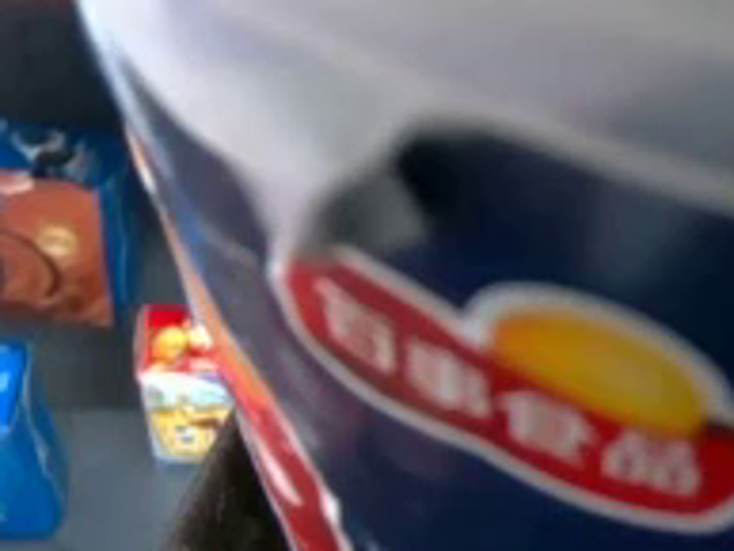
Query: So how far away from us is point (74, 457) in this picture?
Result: 24.8 in
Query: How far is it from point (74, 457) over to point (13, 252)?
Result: 4.2 in
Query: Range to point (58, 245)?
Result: 25.4 in
